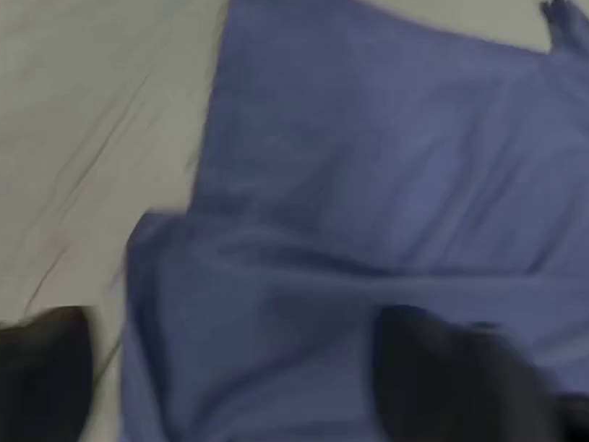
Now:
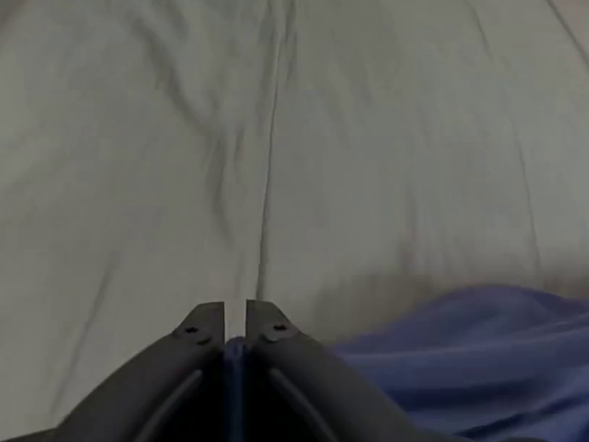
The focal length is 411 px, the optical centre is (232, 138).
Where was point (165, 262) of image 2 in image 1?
[206, 73]
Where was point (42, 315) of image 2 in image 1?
[79, 106]
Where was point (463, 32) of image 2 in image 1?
out of view
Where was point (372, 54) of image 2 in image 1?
out of view
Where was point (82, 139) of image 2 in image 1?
out of view
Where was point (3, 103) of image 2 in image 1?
out of view
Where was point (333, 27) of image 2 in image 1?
out of view
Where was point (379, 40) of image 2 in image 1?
out of view
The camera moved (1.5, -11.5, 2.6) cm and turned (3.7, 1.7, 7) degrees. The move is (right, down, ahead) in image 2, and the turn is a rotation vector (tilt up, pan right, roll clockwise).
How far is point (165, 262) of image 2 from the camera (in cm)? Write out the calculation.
Same point in image 1: (206, 73)
Lens distortion: small
Corrected for the turn = (206, 73) rotated by (-3.7, -1.7, -7) degrees = (188, 104)
Shift in y = 104 − 262 = -158 px
Pixels from centre = 104 − 138 = -34 px
Depth = (focal length × move down − pixels from centre × move ahead) ÷ shift = (411 × (-11.5) − (-34) × 2.6) ÷ (-158) = (-4726.5 − (-88.4)) ÷ (-158) = -4638.1 ÷ (-158) = 29.4 cm
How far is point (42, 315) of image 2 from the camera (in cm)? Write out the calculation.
Same point in image 1: (79, 106)
Lens distortion: too large to triangulate
Depth ≈ 25.2 cm
